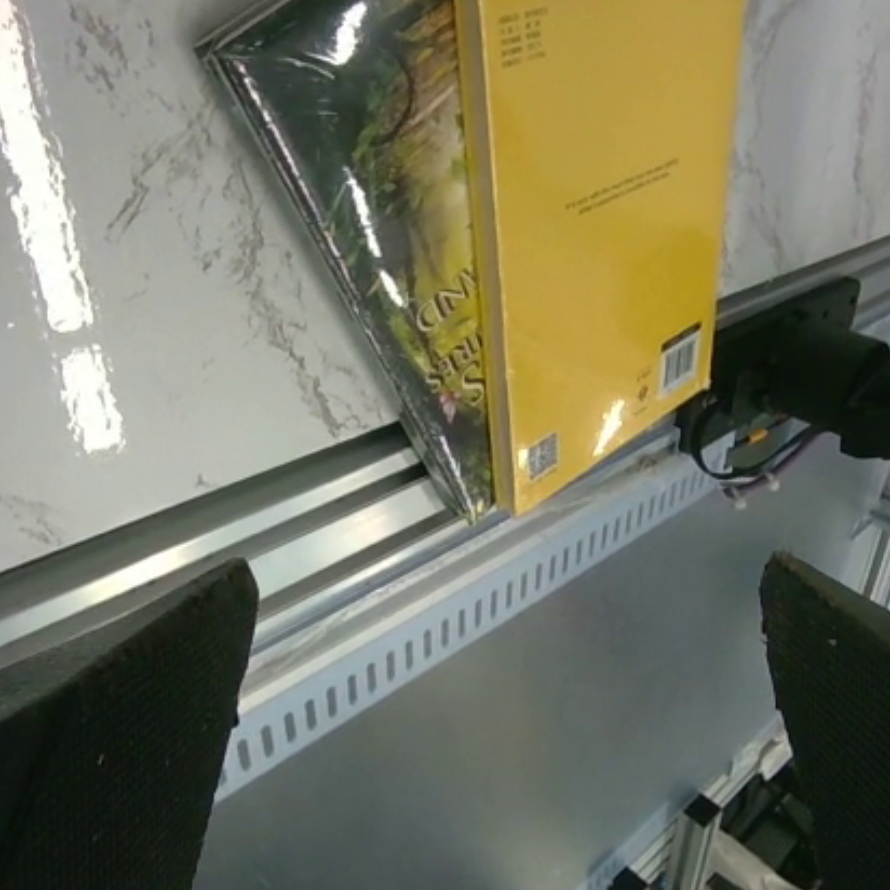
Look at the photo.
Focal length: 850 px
Question: Tell me which way, left or right, the TCP should go for the yellow book at (x=597, y=48). Answer in a sentence.
Answer: With respect to the fingers, the yellow book at (x=597, y=48) is located on the right.

Question: how far do I still have to push forward to be even with the yellow book at (x=597, y=48)
(in millimetres) Answer in a sentence.
Answer: The axial distance from the jaws to the yellow book at (x=597, y=48) is 220 mm.

